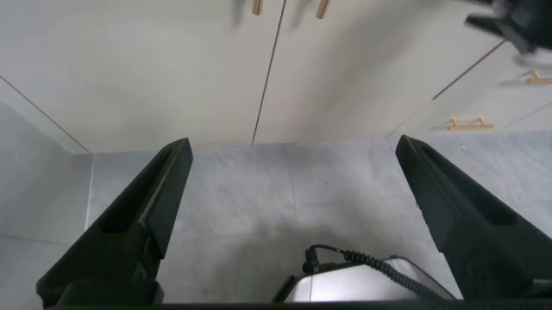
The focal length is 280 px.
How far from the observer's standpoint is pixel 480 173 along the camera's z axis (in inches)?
39.78

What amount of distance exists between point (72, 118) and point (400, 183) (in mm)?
886

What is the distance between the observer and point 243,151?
0.835m

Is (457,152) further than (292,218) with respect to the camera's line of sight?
Yes

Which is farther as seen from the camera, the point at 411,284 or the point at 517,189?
the point at 517,189

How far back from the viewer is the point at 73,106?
44.7cm

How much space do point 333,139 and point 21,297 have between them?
732mm

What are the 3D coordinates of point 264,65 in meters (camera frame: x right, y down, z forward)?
(-0.016, -0.145, 0.441)

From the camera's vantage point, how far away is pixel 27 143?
476 millimetres

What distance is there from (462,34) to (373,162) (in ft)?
1.663

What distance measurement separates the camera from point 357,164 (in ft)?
2.956

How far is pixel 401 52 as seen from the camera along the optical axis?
0.471 metres

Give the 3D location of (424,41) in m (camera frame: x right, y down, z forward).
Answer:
(0.247, -0.192, 0.456)

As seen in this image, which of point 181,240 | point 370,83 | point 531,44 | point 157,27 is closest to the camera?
point 531,44

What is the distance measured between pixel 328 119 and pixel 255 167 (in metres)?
0.272

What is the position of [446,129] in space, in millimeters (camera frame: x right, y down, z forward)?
(533, -89, 862)

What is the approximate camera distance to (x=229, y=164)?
81.4cm

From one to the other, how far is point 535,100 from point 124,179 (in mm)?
1133

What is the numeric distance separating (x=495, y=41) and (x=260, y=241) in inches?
26.45

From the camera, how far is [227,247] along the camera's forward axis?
2.442 feet

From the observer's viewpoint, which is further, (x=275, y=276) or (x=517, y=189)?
(x=517, y=189)

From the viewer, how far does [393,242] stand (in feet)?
2.745

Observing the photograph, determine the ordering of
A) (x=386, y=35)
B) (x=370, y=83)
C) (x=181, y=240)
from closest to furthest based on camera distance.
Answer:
(x=386, y=35), (x=370, y=83), (x=181, y=240)
